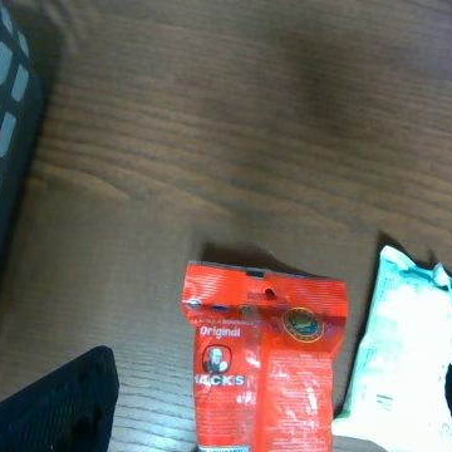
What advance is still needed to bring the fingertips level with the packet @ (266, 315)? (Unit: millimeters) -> Roughly 139 mm.
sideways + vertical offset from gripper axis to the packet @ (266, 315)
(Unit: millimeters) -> The gripper should go 7 mm left and 94 mm down.
